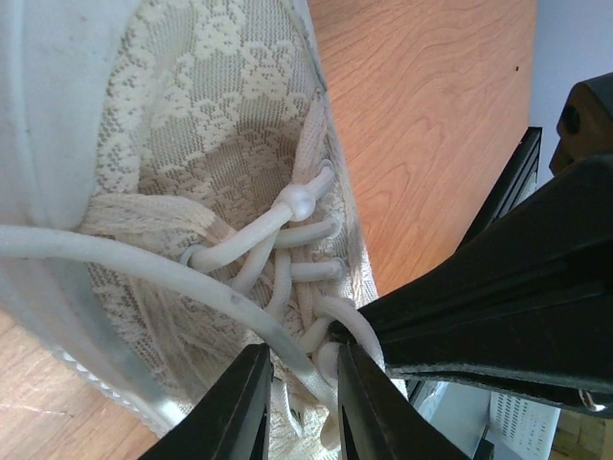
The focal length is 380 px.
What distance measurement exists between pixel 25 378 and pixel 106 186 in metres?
0.076

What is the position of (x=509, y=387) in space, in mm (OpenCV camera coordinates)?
(57, 43, 103)

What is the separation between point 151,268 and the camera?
0.232ft

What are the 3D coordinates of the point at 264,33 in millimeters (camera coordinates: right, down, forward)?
(-9, -46, 87)

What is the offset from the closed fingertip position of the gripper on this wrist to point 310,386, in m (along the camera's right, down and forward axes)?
(0.001, 0.007, 0.005)

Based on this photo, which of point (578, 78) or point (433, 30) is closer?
point (433, 30)

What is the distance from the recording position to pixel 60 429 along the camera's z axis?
0.114 m

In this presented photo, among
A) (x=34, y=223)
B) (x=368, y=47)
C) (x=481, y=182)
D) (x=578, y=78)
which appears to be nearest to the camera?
(x=34, y=223)

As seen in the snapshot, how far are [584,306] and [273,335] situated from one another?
0.064m

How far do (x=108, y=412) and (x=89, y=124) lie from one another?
4.17 inches

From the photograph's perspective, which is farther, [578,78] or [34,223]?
[578,78]

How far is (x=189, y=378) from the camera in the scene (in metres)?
0.088

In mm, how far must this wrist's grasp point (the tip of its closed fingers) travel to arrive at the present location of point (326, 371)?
8

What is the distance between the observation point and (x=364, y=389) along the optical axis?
0.069 meters

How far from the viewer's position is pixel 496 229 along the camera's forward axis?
0.085 m

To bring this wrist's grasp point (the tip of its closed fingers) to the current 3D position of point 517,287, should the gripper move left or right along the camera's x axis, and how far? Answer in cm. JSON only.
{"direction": "right", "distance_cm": 4.5}

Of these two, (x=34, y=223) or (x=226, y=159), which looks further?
(x=226, y=159)

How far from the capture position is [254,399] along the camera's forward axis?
7.5 centimetres

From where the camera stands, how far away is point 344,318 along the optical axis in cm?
9.6

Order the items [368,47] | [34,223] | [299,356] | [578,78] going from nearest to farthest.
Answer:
[34,223], [299,356], [368,47], [578,78]

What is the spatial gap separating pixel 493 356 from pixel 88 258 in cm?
8.1

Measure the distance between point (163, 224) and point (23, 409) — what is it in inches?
3.10

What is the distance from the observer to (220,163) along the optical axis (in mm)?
102

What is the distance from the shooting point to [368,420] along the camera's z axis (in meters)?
0.065

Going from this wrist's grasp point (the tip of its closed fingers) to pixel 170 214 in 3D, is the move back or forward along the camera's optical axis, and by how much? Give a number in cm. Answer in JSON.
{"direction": "back", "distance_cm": 1.8}

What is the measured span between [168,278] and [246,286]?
24 millimetres

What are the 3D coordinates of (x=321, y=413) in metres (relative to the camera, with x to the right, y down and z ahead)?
(0.006, 0.056, 0.115)
